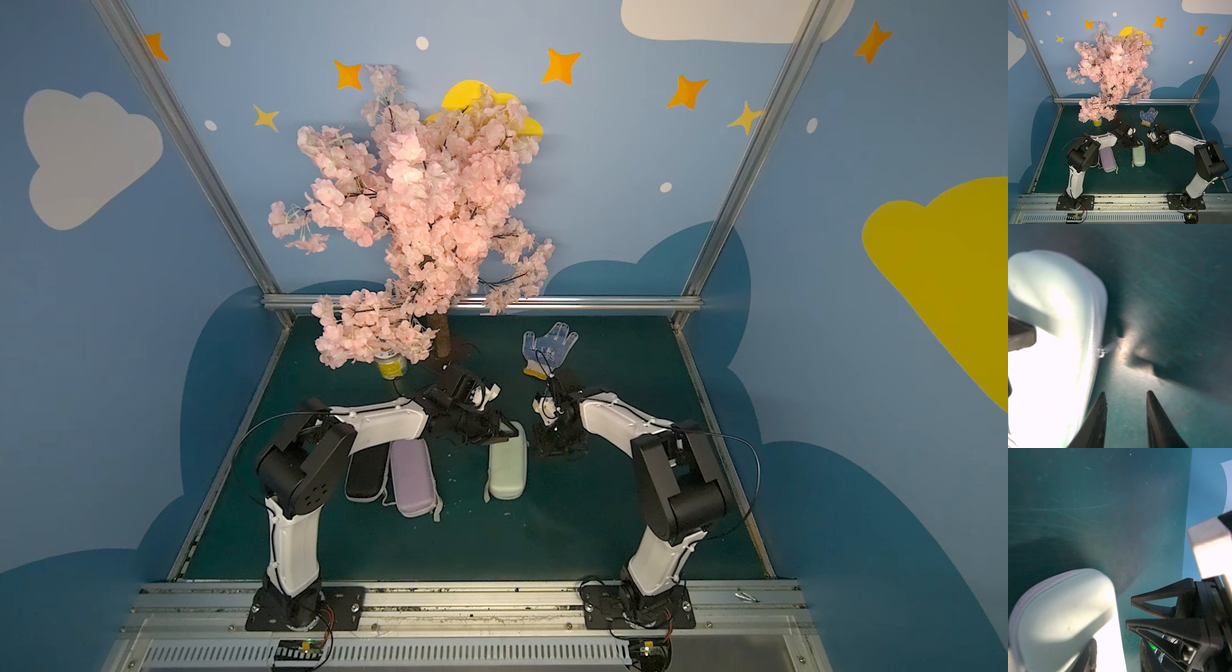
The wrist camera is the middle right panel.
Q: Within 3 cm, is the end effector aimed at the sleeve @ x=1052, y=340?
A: No.
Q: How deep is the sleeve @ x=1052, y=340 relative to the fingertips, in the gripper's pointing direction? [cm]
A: 1.7 cm ahead.
